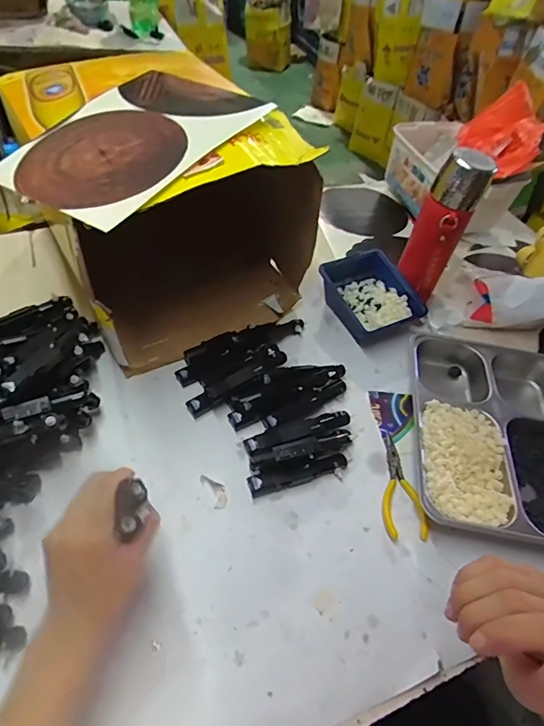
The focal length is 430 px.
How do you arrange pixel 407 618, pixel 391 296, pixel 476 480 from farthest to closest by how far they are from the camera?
pixel 391 296 → pixel 476 480 → pixel 407 618

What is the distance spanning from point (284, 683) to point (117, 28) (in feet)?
5.842

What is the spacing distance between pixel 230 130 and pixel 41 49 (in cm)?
122.8

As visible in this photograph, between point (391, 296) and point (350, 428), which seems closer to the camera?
point (350, 428)

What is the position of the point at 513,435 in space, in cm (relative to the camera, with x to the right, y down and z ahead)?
(30.7, 9.2, 55.3)

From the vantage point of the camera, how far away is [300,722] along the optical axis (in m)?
0.372

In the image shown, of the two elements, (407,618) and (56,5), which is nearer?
(407,618)

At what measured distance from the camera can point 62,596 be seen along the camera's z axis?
33.0 centimetres

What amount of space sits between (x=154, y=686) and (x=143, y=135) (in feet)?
1.769

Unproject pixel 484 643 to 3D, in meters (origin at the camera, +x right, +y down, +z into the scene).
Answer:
(0.113, 0.148, 0.231)

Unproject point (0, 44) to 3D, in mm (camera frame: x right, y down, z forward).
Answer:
(-777, -910, 1224)

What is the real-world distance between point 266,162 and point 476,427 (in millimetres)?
394

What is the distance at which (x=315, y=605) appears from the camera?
43.1 cm

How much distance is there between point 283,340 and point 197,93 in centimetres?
33.0

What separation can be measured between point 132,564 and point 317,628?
19.6 centimetres

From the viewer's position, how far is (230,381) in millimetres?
542

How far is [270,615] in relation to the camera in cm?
42.2

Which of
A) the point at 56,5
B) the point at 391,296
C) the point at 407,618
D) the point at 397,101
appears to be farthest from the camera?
the point at 397,101

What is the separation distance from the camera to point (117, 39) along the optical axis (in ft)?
4.516

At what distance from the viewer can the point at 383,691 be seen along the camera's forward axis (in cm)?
39.0

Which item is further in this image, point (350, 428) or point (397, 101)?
point (397, 101)

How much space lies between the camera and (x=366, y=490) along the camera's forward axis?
1.659 feet

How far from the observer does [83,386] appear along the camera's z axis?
53.3cm
